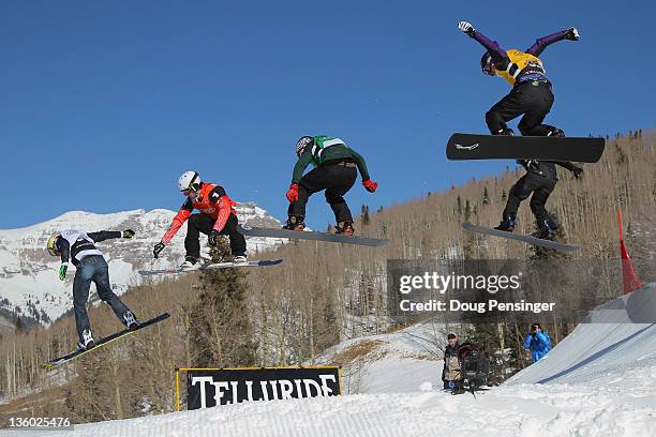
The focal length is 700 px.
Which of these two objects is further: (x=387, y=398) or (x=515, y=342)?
(x=515, y=342)

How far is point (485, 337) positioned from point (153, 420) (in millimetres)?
31997

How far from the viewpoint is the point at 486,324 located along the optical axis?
1702 inches

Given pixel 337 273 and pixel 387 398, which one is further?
pixel 337 273

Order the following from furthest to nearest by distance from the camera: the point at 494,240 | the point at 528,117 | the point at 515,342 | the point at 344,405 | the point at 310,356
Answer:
the point at 494,240
the point at 310,356
the point at 515,342
the point at 344,405
the point at 528,117

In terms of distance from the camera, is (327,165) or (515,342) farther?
(515,342)

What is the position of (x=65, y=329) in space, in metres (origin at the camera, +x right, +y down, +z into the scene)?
(-25.70, 10.88, 68.56)

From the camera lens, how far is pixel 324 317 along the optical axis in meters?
59.0

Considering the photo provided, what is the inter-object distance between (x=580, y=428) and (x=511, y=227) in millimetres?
2773

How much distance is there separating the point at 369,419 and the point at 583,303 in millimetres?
36247

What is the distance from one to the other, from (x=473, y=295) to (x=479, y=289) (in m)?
2.31

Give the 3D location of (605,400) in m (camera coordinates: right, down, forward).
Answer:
(3.98, 2.61, 10.05)

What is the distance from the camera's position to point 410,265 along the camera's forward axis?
6956 cm

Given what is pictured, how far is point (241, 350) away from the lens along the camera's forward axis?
42.2 meters

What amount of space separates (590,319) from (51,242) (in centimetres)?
2063

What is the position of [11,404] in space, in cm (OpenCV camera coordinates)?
(-3083, 1810, 6806)

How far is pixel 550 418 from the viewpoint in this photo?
9547 millimetres

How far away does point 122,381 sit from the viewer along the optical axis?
38750 millimetres

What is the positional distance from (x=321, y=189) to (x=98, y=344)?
13.6 feet

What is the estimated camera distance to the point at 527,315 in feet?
147

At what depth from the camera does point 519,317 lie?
4438 centimetres

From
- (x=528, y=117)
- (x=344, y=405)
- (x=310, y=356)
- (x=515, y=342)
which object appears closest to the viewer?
(x=528, y=117)

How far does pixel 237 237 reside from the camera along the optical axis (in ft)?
34.7
